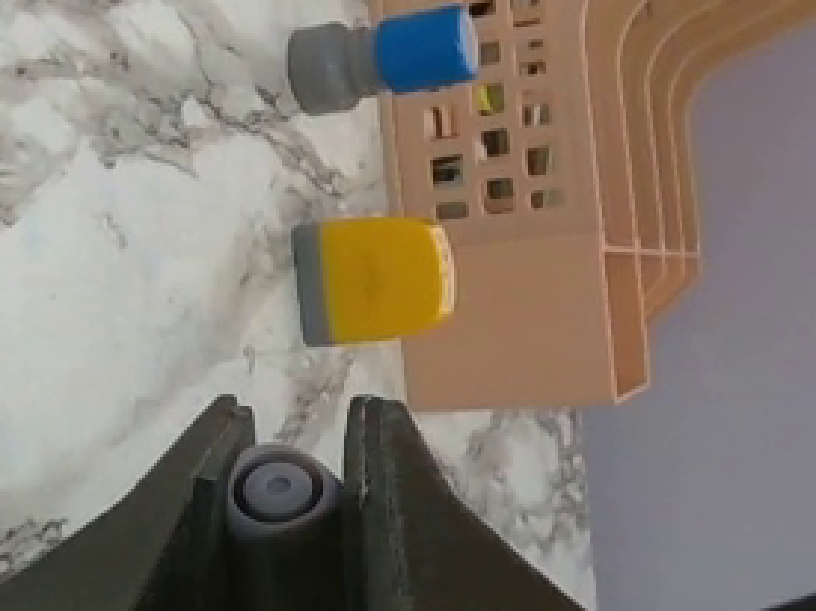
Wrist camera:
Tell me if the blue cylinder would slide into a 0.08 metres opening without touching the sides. Yes.
